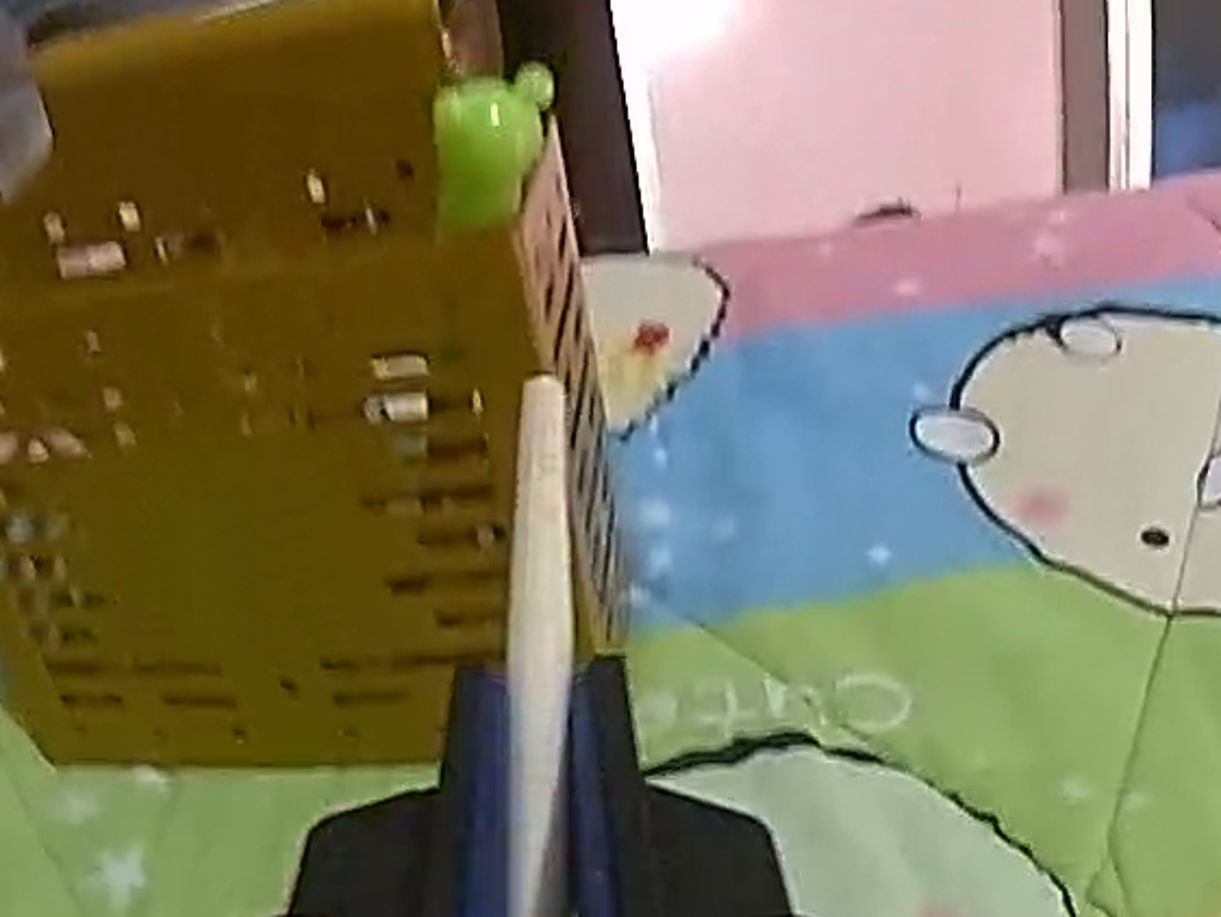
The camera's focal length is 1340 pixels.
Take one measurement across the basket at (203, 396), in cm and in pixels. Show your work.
Real size ~ 18.3 cm
Edges: (169, 19), (308, 763)
Apparent size = sqrt((308 - 169)**2 + (763 - 19)**2) = 757 px
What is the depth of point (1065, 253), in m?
0.442
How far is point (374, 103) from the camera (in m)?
0.313
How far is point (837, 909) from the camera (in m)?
0.244
